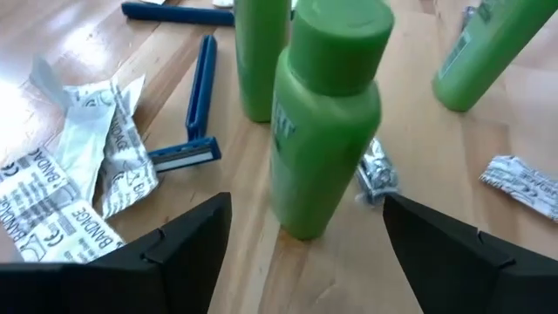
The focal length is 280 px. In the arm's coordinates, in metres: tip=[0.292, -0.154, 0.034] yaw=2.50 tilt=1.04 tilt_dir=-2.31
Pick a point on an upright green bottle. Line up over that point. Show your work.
Upright green bottle: pixel (327, 113)
Where the gripper would land: (306, 208)
Error right in the image ~ -0.006 m (measured parallel to the ground, though from here the point appears right of the landing spot)
Error up in the image ~ 0.000 m
Image right, in the arm's axes = (cos(yaw), sin(yaw)) = (cos(2.50), sin(2.50)) = (-0.801, 0.598)
Image up, in the arm's axes = (-sin(yaw), cos(yaw)) = (-0.598, -0.801)
Move = error right * image right + error up * image up = -0.006 * (-0.801, 0.598) + 0.000 * (-0.598, -0.801) = (0.005, -0.004) m
Target = tip + move = (0.292, -0.154) + (0.005, -0.004) = (0.297, -0.158) m
Distance to move = sqrt(0.005**2 + (-0.004)**2) = 0.006 m
Already lined up (within 0.02 m)? 0.006 < 0.02, so yes
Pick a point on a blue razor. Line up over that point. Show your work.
Blue razor: pixel (195, 104)
Where the gripper would land: (306, 208)
Error right in the image ~ -0.058 m
Error up in the image ~ 0.076 m
Image right, in the arm's axes = (cos(yaw), sin(yaw)) = (cos(2.50), sin(2.50)) = (-0.801, 0.598)
Image up, in the arm's axes = (-sin(yaw), cos(yaw)) = (-0.598, -0.801)
Move = error right * image right + error up * image up = -0.058 * (-0.801, 0.598) + 0.076 * (-0.598, -0.801) = (0.001, -0.096) m
Target = tip + move = (0.292, -0.154) + (0.001, -0.096) = (0.293, -0.250) m
Distance to move = sqrt(0.001**2 + (-0.096)**2) = 0.096 m
Already lined up (within 0.02 m)? 0.096 >= 0.02, so no
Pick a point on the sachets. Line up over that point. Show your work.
Sachets: pixel (87, 166)
Where the gripper would land: (306, 208)
Error right in the image ~ -0.100 m
Error up in the image ~ 0.028 m
Image right, in the arm's axes = (cos(yaw), sin(yaw)) = (cos(2.50), sin(2.50)) = (-0.801, 0.598)
Image up, in the arm's axes = (-sin(yaw), cos(yaw)) = (-0.598, -0.801)
Move = error right * image right + error up * image up = -0.100 * (-0.801, 0.598) + 0.028 * (-0.598, -0.801) = (0.063, -0.082) m
Target = tip + move = (0.292, -0.154) + (0.063, -0.082) = (0.355, -0.236) m
Distance to move = sqrt(0.063**2 + (-0.082)**2) = 0.103 m
Already lined up (within 0.02 m)? 0.103 >= 0.02, so no
